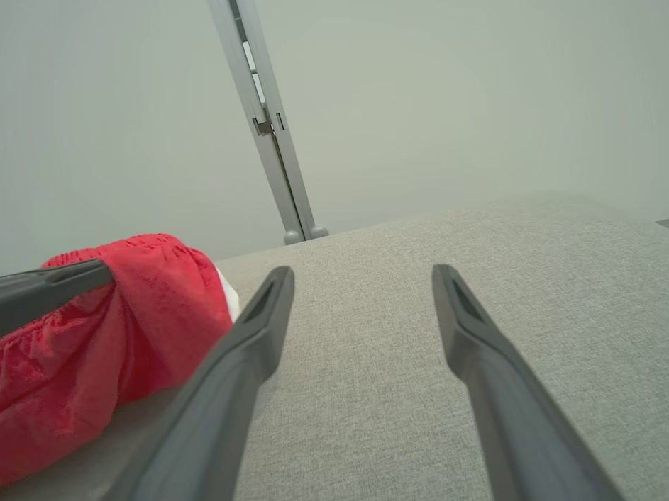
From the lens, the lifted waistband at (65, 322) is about 18.9 centimeters away.
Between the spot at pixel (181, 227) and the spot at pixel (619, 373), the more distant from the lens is the spot at pixel (181, 227).
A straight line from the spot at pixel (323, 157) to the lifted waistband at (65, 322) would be 62.9 centimeters long.
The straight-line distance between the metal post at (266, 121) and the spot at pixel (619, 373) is 70.0 centimeters.
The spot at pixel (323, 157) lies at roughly 75.9 centimeters from the camera.
